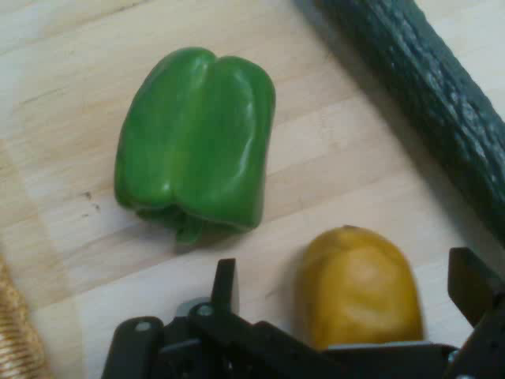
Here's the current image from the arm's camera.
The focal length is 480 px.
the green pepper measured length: 9.0 cm
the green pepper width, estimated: 6.2 cm
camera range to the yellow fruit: 18.5 cm
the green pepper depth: 19.6 cm
